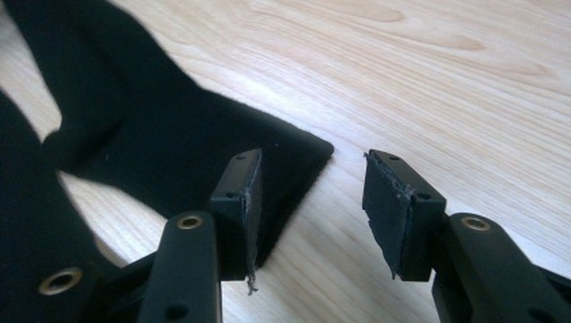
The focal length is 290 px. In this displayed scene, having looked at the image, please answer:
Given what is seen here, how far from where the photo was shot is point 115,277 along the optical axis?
0.063 metres

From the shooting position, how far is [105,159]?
0.166 meters

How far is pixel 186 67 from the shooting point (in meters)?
0.190

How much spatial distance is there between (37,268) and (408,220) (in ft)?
0.502

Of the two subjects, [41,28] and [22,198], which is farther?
[41,28]

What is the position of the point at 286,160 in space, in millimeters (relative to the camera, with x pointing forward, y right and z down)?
(150, 1, 0)

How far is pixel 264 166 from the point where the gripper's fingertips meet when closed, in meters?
0.040

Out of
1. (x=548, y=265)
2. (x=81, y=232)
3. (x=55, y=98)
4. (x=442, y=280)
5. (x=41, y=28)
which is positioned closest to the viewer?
(x=442, y=280)

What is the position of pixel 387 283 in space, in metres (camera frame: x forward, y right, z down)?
(0.126, 0.044, 0.053)

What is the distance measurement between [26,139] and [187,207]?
0.124m

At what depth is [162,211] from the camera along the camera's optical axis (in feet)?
0.480

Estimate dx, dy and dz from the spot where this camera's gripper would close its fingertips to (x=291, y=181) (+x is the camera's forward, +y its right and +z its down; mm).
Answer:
(33, -6, 3)

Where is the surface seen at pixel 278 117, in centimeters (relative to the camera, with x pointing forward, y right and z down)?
(16.6, -0.4, -2.5)

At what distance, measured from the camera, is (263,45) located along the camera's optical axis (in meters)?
0.191

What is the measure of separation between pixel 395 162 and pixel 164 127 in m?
0.133

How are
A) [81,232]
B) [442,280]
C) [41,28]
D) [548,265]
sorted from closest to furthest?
1. [442,280]
2. [548,265]
3. [81,232]
4. [41,28]

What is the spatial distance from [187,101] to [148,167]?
0.151 feet

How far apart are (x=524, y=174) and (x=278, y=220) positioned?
0.120m

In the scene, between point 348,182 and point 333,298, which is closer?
point 333,298

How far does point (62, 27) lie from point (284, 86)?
0.583 ft

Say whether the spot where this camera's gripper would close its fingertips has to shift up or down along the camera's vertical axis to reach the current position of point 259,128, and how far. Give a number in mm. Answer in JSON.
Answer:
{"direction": "up", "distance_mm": 25}

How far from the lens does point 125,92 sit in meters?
0.185

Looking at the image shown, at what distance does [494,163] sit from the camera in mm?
142

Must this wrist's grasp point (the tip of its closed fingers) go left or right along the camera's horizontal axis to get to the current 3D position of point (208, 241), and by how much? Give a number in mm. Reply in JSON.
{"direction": "left", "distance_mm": 26}

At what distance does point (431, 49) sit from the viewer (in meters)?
0.175

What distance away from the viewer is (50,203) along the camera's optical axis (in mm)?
156

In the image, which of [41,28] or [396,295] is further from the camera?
[41,28]
